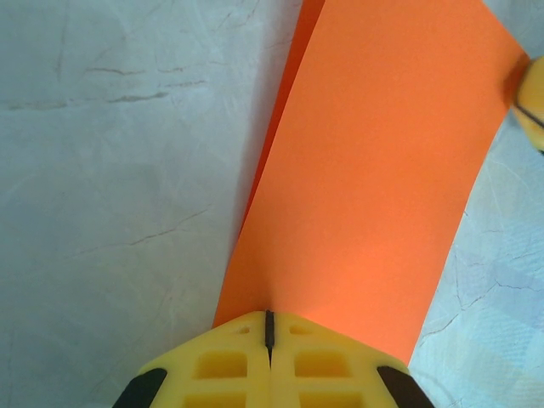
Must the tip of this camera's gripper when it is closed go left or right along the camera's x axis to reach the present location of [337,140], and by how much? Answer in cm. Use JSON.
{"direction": "right", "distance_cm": 1.8}

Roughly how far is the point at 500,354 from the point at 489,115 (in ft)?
0.64

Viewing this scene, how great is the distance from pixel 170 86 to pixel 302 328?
0.06m

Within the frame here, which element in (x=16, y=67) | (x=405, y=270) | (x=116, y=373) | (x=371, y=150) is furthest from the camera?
(x=405, y=270)

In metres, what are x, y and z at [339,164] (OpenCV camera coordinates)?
(0.019, -0.011, 0.090)

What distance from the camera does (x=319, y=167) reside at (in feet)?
0.28

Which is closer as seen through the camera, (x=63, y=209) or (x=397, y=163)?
(x=63, y=209)

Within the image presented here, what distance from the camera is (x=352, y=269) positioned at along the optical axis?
0.347 feet

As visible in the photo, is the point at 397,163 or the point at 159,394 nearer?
the point at 159,394

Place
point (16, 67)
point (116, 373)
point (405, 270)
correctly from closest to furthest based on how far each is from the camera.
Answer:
point (16, 67) < point (116, 373) < point (405, 270)

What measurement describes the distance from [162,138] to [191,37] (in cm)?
1.9

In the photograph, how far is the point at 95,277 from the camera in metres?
0.06

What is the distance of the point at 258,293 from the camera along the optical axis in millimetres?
88

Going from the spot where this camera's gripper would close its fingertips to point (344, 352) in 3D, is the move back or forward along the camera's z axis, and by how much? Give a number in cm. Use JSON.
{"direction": "back", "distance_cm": 2.5}

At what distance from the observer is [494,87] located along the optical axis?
0.12m

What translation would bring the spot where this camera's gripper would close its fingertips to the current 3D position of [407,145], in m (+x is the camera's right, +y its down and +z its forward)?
(0.043, -0.054, 0.010)

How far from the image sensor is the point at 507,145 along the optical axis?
144mm

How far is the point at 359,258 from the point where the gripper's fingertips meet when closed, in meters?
0.04

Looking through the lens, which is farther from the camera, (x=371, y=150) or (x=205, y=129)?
(x=371, y=150)

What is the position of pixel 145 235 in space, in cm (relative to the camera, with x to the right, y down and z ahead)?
(-2.5, 0.6, 6.7)

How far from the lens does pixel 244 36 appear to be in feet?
0.22

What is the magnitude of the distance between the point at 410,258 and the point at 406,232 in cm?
1.3

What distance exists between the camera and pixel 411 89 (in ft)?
0.32

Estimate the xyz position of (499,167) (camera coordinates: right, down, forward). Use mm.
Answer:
(103, -17, 146)

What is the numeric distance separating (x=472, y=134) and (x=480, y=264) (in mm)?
79

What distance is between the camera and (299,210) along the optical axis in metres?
0.09
